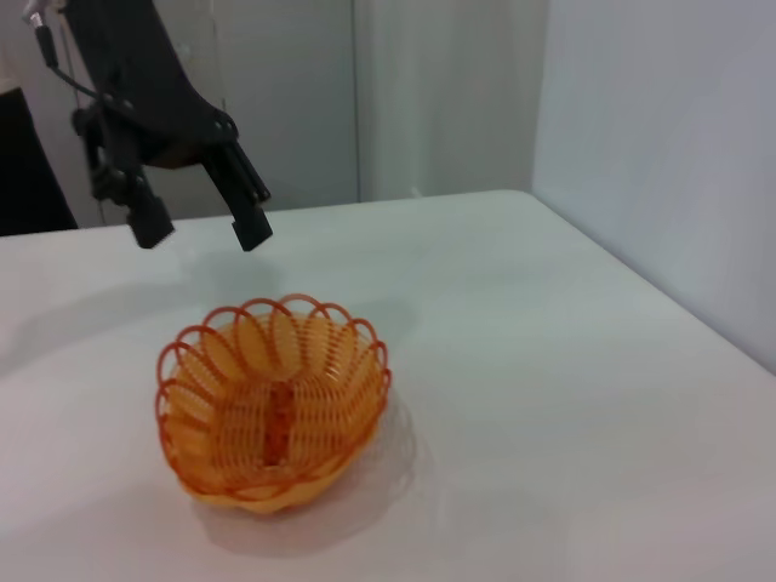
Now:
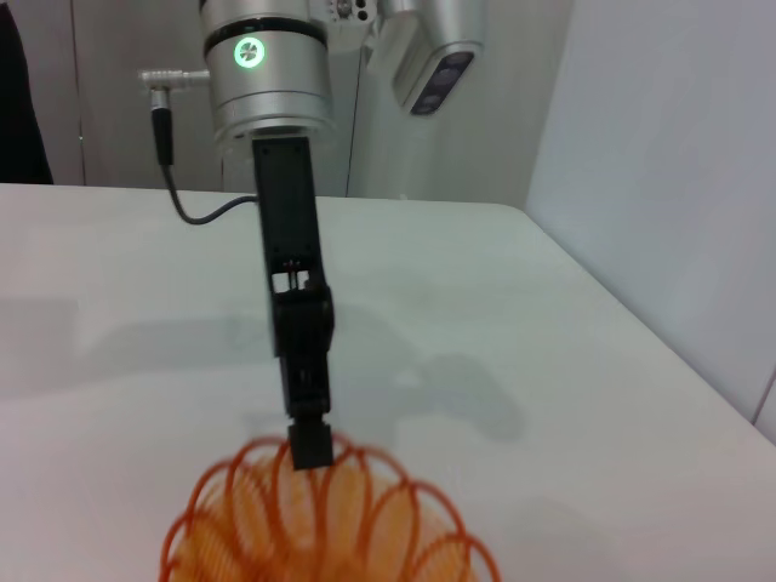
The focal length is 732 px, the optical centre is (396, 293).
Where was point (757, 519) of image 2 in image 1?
out of view
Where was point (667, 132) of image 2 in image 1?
[660, 99]
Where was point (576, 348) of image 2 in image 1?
[593, 326]
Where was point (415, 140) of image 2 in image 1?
[415, 134]
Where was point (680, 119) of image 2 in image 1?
[671, 85]
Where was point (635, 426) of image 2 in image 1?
[659, 397]
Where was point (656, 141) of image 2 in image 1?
[650, 109]
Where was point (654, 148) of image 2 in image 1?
[649, 117]
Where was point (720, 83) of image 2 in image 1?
[706, 44]
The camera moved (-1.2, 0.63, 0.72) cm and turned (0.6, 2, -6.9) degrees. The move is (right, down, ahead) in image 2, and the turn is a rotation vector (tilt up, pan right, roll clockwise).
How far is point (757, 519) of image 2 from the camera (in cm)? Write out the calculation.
Same point in image 1: out of view, so can't triangulate
Estimated depth ≈ 47.1 cm
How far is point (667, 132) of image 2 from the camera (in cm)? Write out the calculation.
Same point in image 1: (660, 99)
Lens distortion: small
Without the rotation = (660, 99) rotated by (-0.6, -2, 6.9) degrees = (651, 141)
Shift in x = 651 − 667 = -16 px
Pixels from centre = 651 − 396 = 255 px
Depth = (focal length × move right − pixels from centre × move ahead) ÷ shift = (732 × (-1.2) − 255 × 0.72) ÷ (-16) = (-878.4 − 183.6) ÷ (-16) = -1062 ÷ (-16) = 66.4 cm
